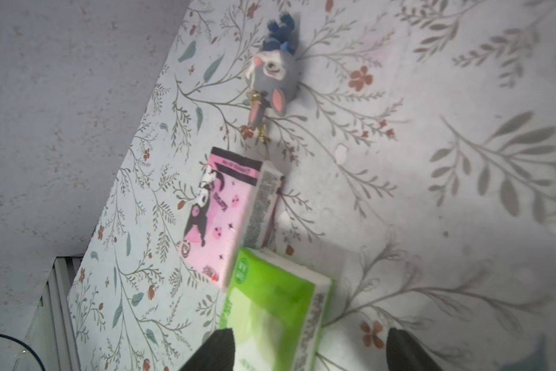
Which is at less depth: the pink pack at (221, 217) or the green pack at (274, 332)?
the green pack

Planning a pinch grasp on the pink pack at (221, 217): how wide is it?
roughly 0.06 m

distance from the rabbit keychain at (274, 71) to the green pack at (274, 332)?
roughly 0.13 m

